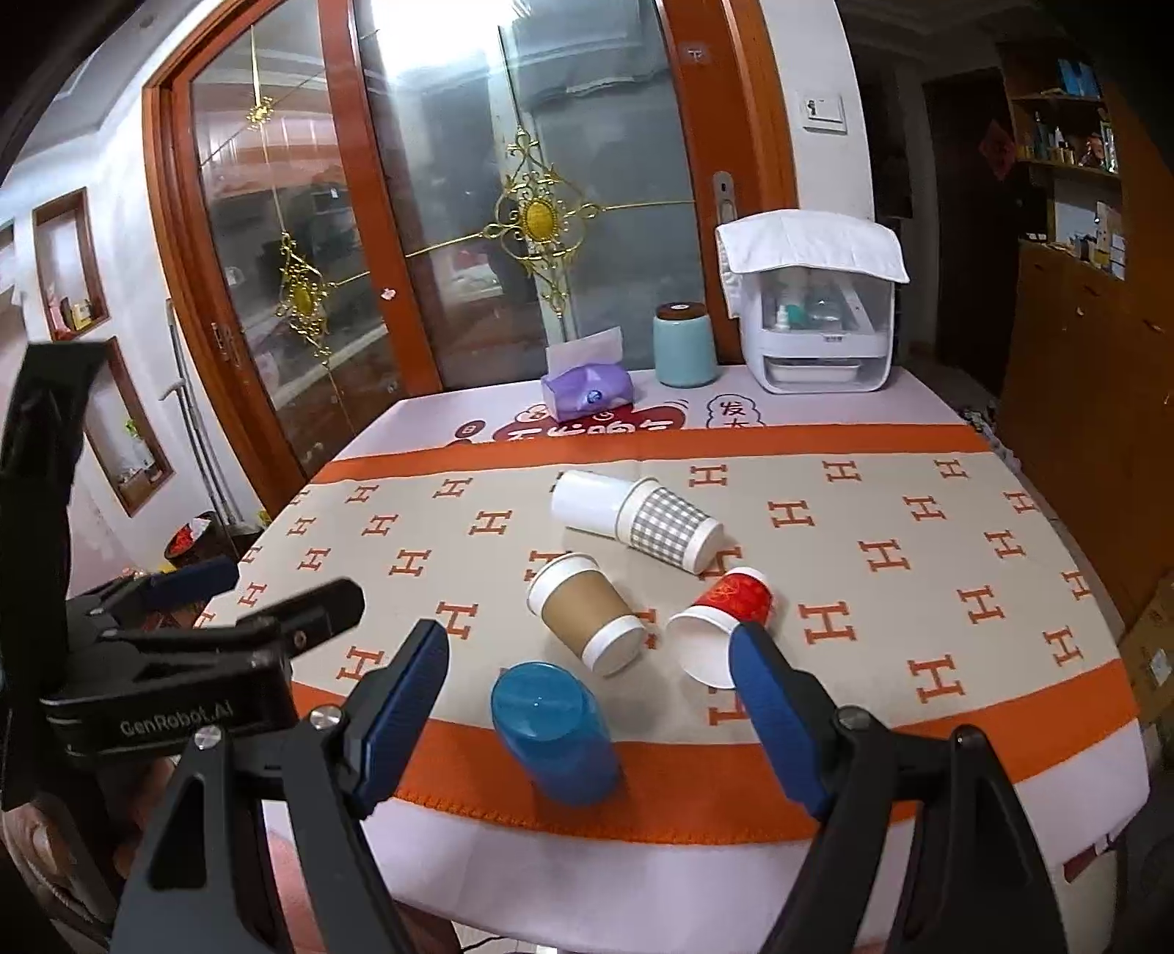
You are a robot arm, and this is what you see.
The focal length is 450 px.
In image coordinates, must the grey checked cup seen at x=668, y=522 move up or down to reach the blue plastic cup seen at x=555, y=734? Down.
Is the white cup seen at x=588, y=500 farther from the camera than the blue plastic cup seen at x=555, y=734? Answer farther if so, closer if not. Farther.
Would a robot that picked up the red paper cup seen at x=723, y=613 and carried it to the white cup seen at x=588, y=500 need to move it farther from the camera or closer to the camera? Farther.
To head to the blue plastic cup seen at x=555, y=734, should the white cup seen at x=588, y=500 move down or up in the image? Down.
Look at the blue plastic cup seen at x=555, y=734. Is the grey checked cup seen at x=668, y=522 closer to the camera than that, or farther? Farther.
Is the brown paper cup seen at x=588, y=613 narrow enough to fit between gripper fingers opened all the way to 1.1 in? Nope.
